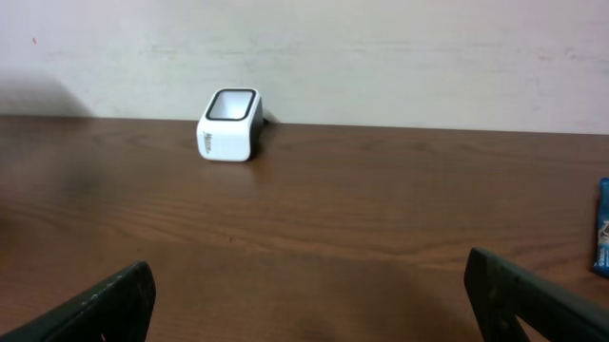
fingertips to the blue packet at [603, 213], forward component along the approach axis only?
Close to 0.23 metres.

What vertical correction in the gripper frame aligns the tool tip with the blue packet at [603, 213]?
Shift 0.12 metres down.

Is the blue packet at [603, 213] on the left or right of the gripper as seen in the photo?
It's right for the blue packet at [603, 213].

